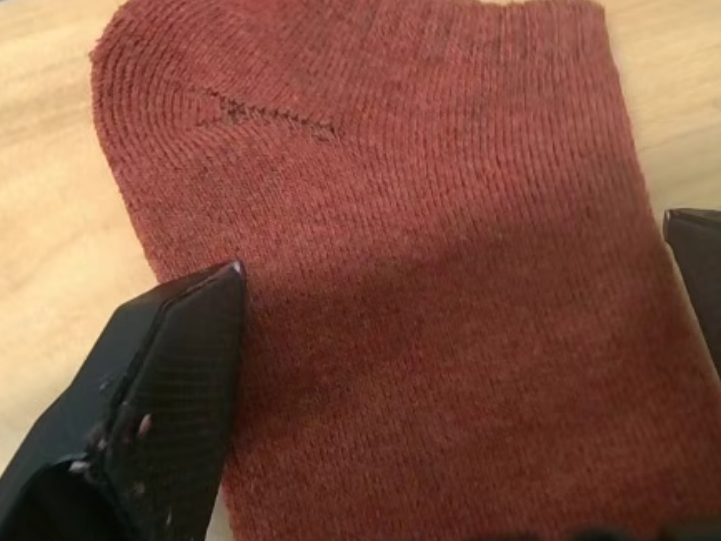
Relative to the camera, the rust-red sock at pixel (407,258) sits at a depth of 10.4 cm.
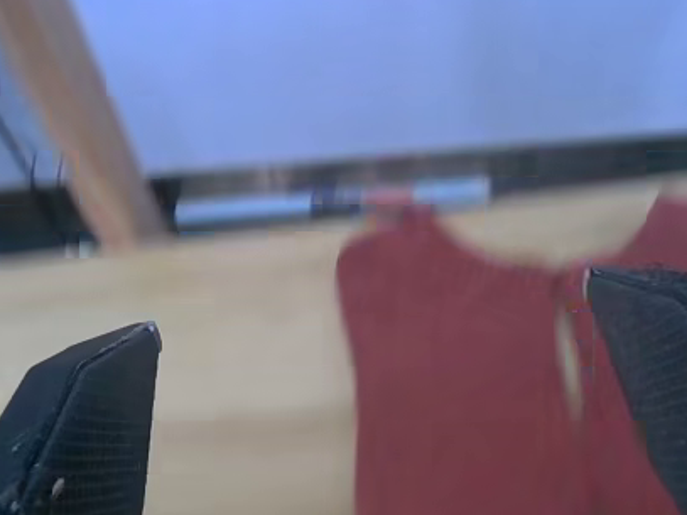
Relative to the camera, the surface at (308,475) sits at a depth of 25.2 cm.
